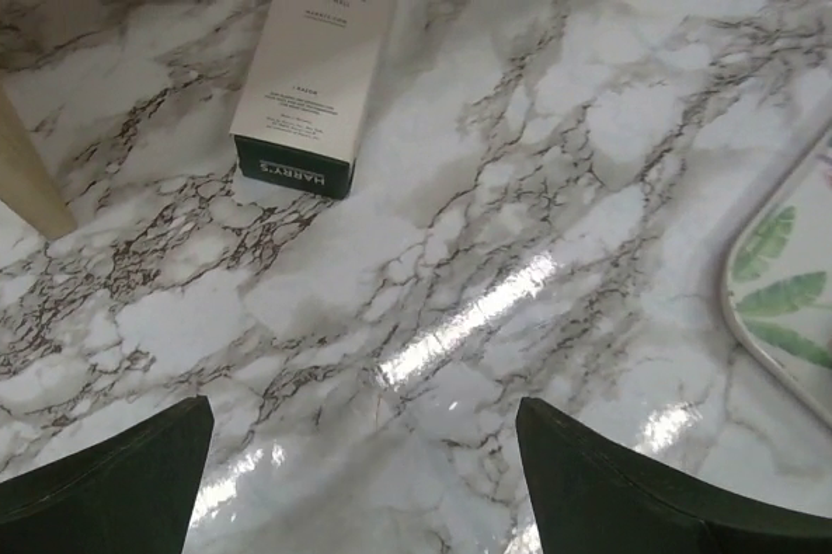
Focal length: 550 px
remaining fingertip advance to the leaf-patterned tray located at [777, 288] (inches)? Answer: ~5.1 in
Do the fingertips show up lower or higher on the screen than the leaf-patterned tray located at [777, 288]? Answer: lower
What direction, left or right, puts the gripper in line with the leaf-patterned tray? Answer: right
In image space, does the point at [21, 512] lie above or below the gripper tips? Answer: below
